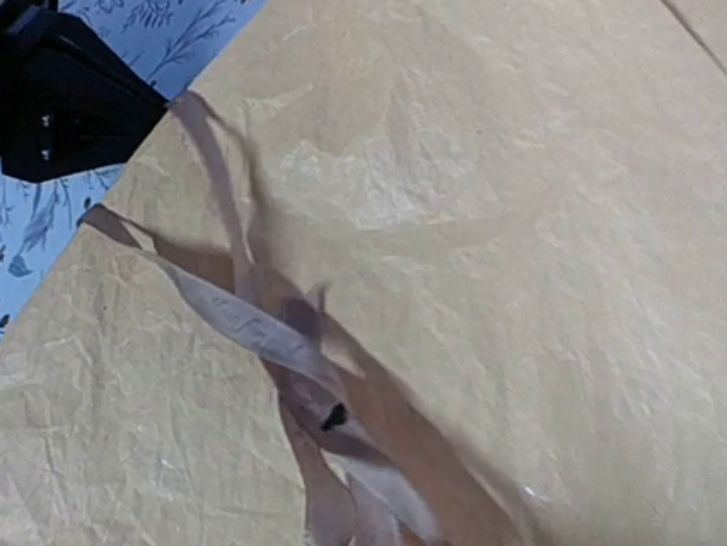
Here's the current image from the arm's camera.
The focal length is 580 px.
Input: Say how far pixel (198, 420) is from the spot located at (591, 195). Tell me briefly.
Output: That's roughly 128 mm.
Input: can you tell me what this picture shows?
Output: a few pale, twisted ribbon-like strips lie across a wrinkled tan sheet, with a black gripper-like part and a bit of light blue patterned surface in the top left corner.
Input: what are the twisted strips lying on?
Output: a tan, wrinkled sheet
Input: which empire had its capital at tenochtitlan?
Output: the aztec empire
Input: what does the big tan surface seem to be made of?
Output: it looks like crinkled paper or a thin plastic sheet.
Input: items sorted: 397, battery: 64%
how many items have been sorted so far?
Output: 397 items have been sorted so far.
